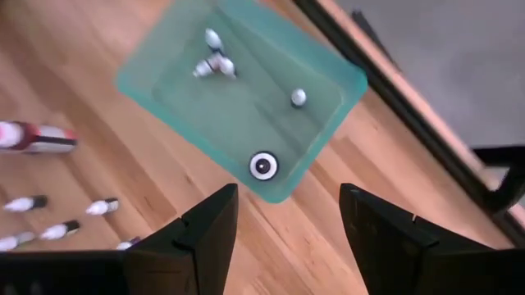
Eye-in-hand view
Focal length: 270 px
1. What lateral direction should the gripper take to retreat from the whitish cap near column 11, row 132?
right
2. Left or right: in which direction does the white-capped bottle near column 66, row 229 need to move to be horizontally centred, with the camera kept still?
right
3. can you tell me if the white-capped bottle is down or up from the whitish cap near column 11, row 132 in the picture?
down
